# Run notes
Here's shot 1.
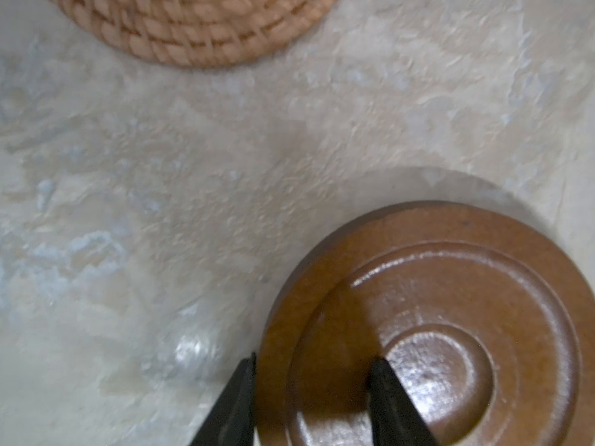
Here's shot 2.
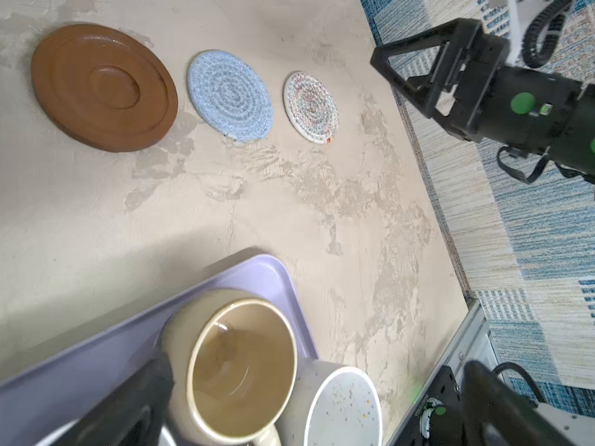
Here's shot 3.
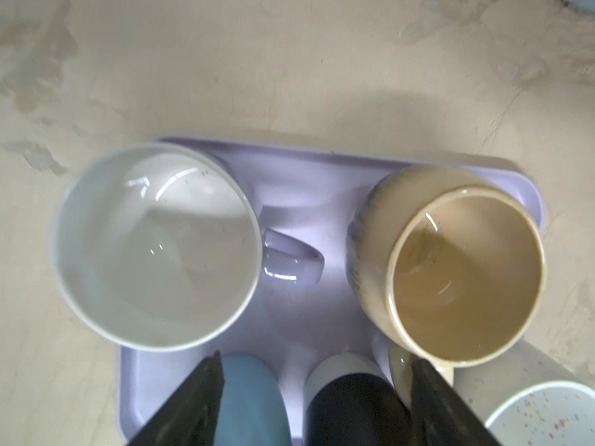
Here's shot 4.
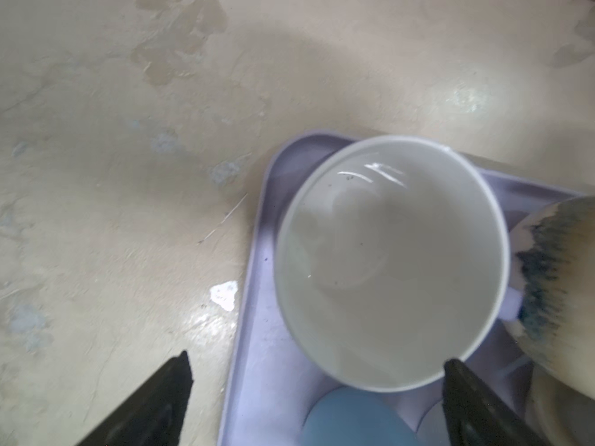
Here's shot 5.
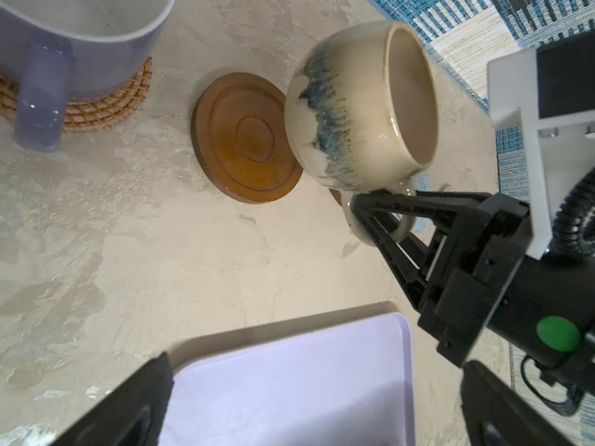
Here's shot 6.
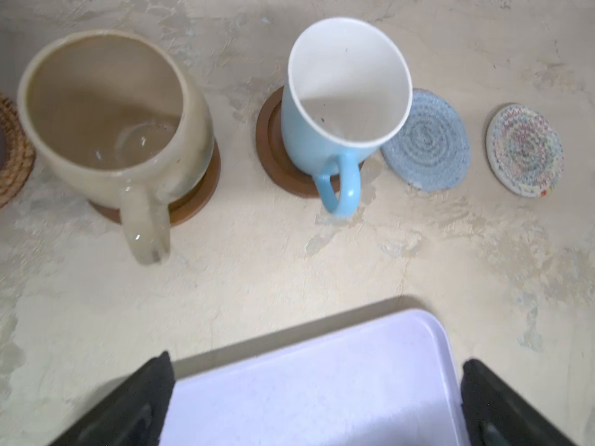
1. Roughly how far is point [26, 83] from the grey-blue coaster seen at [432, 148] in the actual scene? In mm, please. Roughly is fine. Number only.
321
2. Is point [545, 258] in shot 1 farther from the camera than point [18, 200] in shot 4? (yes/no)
no
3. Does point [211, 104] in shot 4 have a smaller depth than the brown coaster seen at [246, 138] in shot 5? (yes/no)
yes
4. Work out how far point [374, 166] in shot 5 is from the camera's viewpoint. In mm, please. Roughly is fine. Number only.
170
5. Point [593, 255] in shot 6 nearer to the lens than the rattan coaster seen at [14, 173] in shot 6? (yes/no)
no
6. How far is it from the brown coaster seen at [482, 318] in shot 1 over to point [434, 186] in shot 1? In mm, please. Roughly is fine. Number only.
40
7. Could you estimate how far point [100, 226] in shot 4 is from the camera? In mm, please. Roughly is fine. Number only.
179
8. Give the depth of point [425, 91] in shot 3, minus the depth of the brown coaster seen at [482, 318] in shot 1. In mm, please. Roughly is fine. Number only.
126
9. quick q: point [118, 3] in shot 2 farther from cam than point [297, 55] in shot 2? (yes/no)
no
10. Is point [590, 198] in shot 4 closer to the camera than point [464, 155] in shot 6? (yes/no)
yes
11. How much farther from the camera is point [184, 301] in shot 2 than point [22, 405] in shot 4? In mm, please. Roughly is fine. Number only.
95
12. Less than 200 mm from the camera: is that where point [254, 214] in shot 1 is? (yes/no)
yes
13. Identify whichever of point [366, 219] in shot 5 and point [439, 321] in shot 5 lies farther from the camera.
point [366, 219] in shot 5
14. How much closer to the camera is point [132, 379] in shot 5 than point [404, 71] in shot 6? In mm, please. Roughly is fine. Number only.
104
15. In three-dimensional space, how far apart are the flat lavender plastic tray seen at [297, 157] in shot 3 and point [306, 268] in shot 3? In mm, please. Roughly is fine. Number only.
85
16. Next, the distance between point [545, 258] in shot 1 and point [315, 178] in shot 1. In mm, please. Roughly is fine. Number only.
72
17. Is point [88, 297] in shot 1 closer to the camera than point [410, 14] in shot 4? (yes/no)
yes
